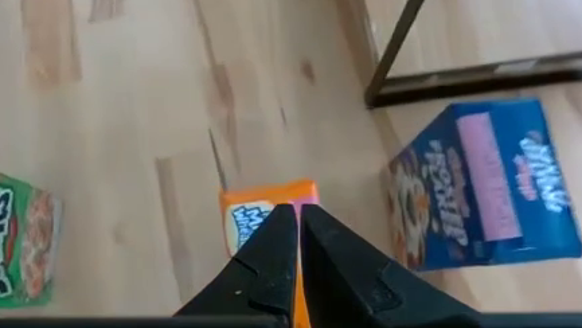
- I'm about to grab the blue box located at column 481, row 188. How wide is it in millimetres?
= 70
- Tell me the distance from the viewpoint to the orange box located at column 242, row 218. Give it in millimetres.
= 185
